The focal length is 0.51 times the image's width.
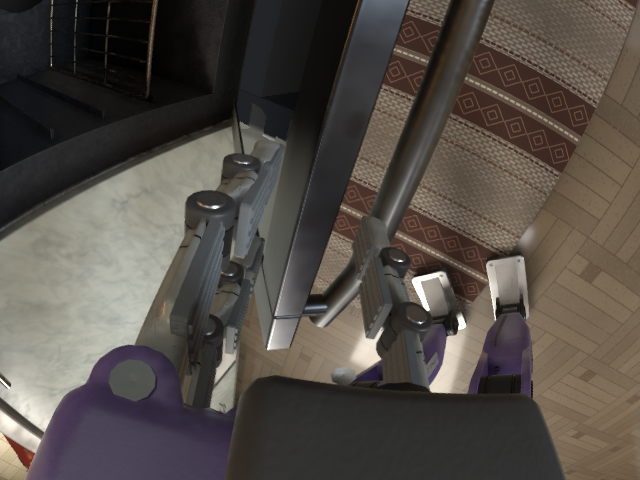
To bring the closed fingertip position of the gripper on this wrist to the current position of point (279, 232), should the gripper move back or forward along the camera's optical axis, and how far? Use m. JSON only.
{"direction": "forward", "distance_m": 0.044}

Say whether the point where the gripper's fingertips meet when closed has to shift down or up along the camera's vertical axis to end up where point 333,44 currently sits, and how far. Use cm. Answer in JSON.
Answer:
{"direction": "up", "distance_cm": 8.4}

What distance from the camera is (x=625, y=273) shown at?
1.885 feet

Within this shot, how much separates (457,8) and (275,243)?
0.567ft

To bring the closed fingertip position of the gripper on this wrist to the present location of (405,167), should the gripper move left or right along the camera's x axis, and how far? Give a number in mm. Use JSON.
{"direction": "right", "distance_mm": 52}

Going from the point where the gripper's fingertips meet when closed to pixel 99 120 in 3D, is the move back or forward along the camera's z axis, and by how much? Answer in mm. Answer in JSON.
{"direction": "forward", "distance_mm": 191}

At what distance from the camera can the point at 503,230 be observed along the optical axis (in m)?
0.692

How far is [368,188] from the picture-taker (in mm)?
799

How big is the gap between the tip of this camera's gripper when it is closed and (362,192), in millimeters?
678

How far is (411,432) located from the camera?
0.022m

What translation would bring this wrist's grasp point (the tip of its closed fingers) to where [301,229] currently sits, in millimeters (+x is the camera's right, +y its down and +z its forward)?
(-6, -7, 15)

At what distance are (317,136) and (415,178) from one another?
0.071 meters

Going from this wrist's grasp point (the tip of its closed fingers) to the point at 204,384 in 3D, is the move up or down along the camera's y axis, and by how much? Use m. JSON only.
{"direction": "down", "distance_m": 0.047}

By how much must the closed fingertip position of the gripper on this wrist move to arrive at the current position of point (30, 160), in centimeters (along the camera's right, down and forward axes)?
(-31.8, -8.9, 10.2)

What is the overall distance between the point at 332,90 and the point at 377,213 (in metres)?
0.095

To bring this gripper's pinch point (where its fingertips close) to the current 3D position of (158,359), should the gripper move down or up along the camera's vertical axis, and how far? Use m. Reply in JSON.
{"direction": "down", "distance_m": 0.018}

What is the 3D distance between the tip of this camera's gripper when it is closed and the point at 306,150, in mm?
44

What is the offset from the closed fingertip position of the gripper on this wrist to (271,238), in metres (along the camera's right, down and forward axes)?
(-0.029, -0.002, 0.065)

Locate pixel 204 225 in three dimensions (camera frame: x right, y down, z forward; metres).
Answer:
(-0.030, -0.004, 0.080)

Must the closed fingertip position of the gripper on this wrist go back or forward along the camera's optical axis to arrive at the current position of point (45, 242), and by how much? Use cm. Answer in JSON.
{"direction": "forward", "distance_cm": 14.8}
